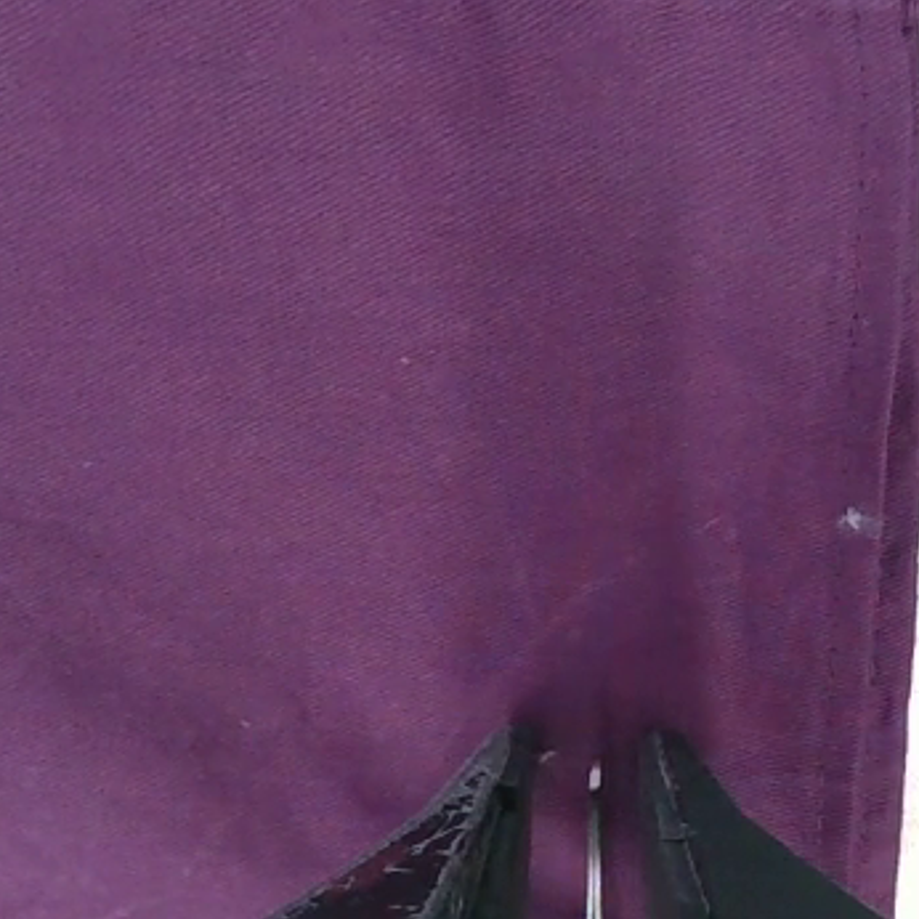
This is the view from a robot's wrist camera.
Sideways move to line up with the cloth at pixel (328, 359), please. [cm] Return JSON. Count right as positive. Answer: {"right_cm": -3.4}
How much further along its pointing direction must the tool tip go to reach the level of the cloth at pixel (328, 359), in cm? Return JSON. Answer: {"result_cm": 3.2}
